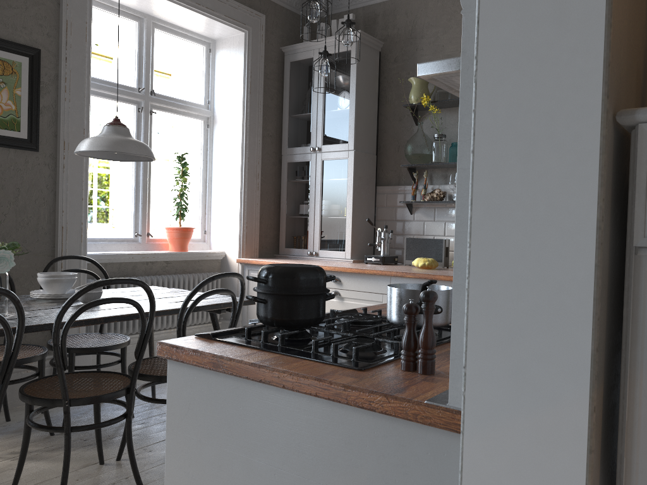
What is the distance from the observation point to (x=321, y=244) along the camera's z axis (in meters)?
4.82

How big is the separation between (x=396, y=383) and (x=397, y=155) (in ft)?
13.1

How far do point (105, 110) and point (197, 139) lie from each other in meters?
1.64

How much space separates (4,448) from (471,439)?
2.79 meters

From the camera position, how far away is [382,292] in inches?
154

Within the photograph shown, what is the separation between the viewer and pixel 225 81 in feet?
16.0

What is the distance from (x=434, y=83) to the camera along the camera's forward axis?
221cm

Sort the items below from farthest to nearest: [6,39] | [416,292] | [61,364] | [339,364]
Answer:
1. [6,39]
2. [61,364]
3. [416,292]
4. [339,364]

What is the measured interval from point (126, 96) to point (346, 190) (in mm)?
1857

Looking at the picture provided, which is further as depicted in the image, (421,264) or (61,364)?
(421,264)

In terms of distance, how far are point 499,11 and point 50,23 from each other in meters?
3.50

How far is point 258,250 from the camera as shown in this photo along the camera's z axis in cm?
497

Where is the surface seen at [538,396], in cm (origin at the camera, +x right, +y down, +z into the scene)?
(25, 20, 74)

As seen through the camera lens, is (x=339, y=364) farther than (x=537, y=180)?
Yes

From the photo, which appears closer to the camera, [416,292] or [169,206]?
[416,292]

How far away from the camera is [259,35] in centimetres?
483

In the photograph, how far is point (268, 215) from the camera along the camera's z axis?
5.05m

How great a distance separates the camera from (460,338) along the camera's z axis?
0.86 metres

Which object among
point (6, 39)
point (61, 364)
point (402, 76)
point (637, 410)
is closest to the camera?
point (637, 410)

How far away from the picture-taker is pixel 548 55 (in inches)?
29.0

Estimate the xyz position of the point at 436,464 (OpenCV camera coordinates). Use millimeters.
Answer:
(141, 353, 888)

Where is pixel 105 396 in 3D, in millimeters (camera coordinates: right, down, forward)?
(-954, 608, 2201)

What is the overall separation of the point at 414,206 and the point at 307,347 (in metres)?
3.55
